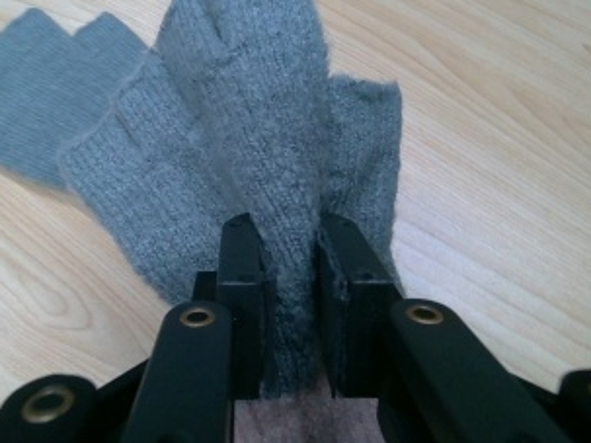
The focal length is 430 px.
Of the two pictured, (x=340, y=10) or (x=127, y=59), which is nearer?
(x=127, y=59)

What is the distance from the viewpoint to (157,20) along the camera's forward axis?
24.7 cm

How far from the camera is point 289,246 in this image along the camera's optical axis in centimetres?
9.4

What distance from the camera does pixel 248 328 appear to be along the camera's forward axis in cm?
7.6

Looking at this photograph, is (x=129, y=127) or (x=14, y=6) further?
(x=14, y=6)

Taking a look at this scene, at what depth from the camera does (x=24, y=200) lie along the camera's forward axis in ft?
0.667

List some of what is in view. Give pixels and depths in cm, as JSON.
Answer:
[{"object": "glove", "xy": [258, 110], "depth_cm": 9.6}]

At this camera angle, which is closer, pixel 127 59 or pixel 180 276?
pixel 180 276

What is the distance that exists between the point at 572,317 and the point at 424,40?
170 millimetres

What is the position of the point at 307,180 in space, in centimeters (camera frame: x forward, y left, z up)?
(9.7, -0.2, 0.9)

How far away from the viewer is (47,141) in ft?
0.668

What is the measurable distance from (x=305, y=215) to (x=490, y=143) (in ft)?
0.609

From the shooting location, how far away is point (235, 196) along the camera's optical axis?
0.102 m

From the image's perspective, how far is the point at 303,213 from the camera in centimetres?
9.5

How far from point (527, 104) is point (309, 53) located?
0.657ft

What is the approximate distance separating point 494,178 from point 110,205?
201 mm

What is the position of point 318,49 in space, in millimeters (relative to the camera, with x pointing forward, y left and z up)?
(104, -5, 42)

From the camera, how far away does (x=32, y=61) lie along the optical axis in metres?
0.222
